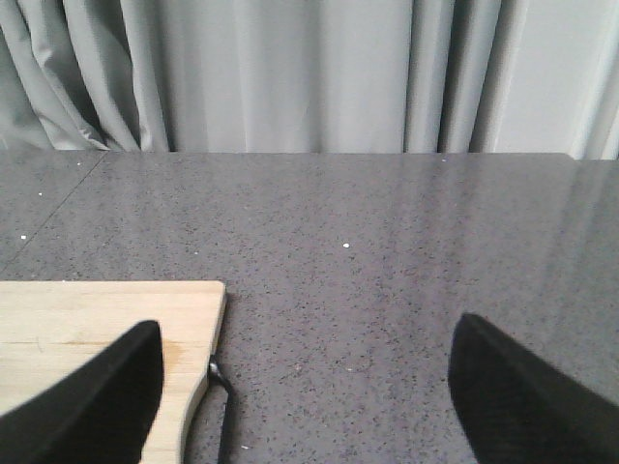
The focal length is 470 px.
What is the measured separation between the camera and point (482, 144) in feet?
2.374

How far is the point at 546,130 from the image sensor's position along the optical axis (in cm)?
69.4

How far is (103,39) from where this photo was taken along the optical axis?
0.608 meters

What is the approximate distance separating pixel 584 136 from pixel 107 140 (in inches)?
27.15

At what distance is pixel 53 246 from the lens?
489 mm

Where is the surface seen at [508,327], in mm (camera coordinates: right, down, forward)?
(162, 88, 396)

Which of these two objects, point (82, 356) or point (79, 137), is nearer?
point (82, 356)

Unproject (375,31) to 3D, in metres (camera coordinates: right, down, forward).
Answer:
(0.082, -0.248, 0.620)

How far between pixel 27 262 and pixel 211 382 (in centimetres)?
25.0

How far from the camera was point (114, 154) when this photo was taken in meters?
0.687

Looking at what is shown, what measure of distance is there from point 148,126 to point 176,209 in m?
0.181

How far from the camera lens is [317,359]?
1.193 feet

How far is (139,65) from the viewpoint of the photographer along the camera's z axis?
24.65 inches

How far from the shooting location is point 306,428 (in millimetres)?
313

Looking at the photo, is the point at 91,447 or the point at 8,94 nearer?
the point at 91,447

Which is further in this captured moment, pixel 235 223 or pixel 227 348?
pixel 235 223

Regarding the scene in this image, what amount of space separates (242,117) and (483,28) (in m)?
0.347
